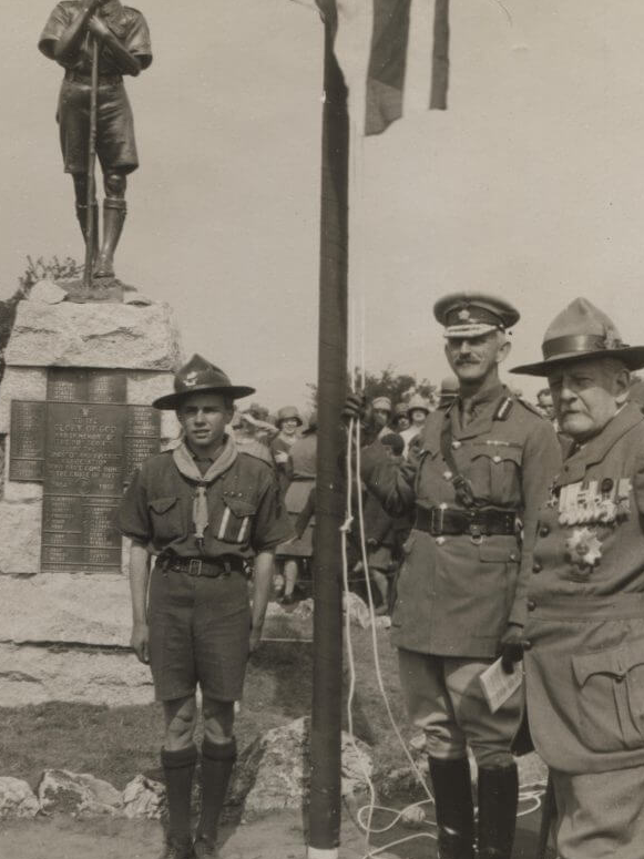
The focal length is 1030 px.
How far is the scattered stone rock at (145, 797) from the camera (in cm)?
499.6
